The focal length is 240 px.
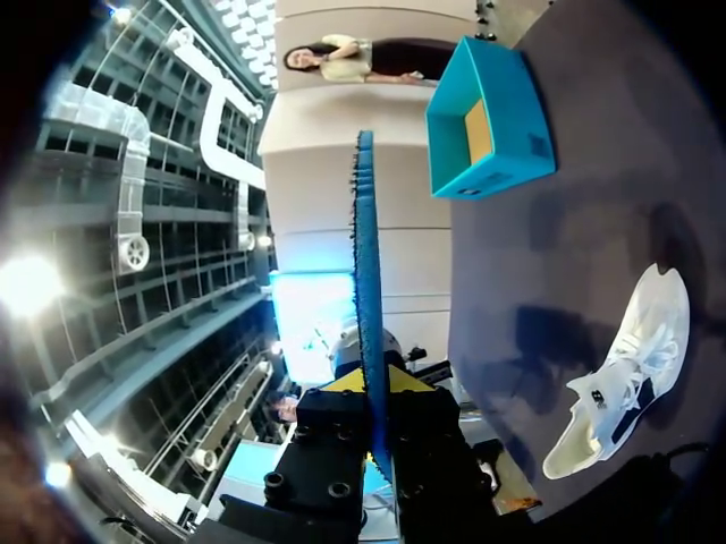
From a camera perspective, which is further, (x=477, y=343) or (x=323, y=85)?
(x=323, y=85)

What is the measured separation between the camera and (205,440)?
3.299 m

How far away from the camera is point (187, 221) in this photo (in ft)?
12.594

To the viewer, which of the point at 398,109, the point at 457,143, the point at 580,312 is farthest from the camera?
the point at 398,109

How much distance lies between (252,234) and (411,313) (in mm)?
5484

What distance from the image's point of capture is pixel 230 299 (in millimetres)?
5483

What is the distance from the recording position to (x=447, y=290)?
213.3cm

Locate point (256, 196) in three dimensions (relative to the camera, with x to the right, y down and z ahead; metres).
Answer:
(-3.386, -2.302, 5.752)

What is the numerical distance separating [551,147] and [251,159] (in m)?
6.530

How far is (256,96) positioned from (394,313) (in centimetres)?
637.6

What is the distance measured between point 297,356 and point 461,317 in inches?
60.04

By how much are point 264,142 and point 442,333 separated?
2.285 m

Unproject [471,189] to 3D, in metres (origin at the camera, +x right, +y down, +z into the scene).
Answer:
(0.226, -0.219, 0.524)

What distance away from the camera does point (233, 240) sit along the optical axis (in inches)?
211.10

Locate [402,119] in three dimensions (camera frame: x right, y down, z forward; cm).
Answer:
(17.3, -118.0, 147.5)

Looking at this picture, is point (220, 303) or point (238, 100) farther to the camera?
point (220, 303)

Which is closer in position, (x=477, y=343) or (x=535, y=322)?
(x=535, y=322)

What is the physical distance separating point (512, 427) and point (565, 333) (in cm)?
29.5

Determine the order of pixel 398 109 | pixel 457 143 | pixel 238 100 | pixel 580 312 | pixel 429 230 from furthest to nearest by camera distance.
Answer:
1. pixel 238 100
2. pixel 429 230
3. pixel 398 109
4. pixel 457 143
5. pixel 580 312

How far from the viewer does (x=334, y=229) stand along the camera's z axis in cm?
188.0

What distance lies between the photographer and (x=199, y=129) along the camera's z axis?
2860 mm

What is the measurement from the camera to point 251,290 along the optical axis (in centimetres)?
608.2

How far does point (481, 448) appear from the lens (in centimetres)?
166.8
